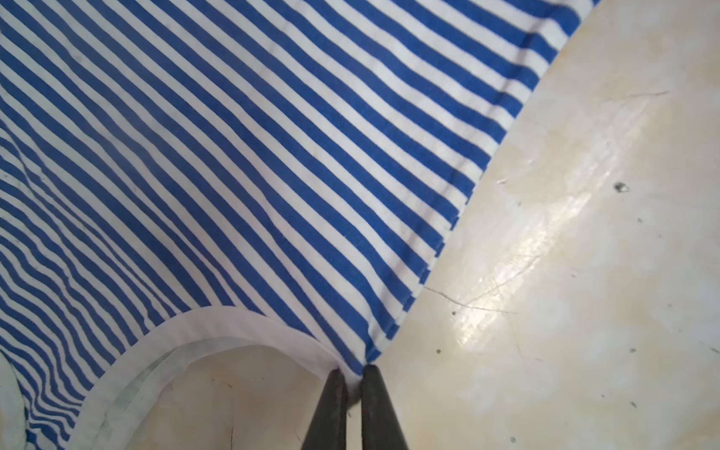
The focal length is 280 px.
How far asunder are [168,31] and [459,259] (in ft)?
0.513

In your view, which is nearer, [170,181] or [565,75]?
[565,75]

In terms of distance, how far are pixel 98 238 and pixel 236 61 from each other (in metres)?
0.107

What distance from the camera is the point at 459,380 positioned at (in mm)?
125

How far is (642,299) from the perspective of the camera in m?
0.112

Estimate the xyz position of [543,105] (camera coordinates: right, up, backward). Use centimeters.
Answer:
(6.8, 4.2, -10.8)

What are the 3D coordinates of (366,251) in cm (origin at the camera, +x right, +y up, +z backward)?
(0.3, -1.0, -11.4)

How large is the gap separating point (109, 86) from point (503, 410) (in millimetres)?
224

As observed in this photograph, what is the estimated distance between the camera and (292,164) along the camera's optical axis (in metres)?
0.117

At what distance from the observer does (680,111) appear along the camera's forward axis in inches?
4.06

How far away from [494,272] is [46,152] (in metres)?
0.218

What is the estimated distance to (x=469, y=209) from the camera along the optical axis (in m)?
0.116

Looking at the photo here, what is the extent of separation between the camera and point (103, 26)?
127 mm

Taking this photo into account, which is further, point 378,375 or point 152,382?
point 152,382

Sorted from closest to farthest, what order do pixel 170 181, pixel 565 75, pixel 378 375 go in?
pixel 378 375
pixel 565 75
pixel 170 181

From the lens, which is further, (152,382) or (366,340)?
(152,382)

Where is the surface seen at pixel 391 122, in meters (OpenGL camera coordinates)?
(0.012, 0.037, -0.110)

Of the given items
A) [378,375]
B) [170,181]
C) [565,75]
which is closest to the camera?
[378,375]

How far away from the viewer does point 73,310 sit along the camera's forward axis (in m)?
0.143

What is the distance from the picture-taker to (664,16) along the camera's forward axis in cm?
10.0

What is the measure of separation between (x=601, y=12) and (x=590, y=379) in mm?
130

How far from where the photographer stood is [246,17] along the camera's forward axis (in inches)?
4.55
